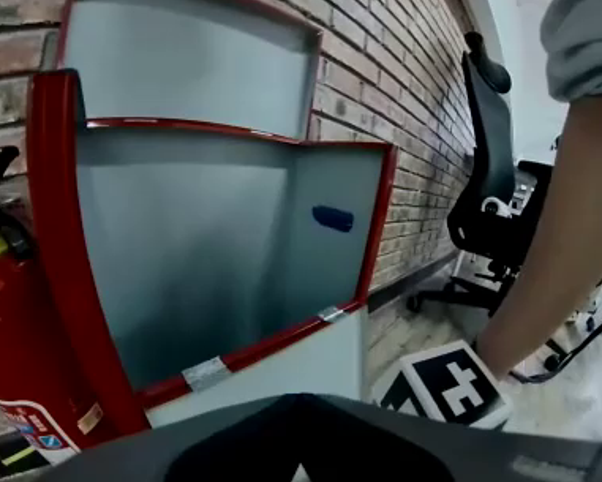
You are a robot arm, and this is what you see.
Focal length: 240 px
Prompt: Could you estimate how far point (240,220) is from the camera? Report lengths in cm.
Response: 37cm

Prompt: What's the range from the camera to point (212,327)? Report lengths in cm.
Response: 39cm

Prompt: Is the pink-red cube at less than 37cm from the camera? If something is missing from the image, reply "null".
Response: null

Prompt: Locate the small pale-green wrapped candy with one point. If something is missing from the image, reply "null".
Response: null

Prompt: Is the black office chair less than 96cm out from the lens? If something is missing from the image, reply "null".
Response: yes

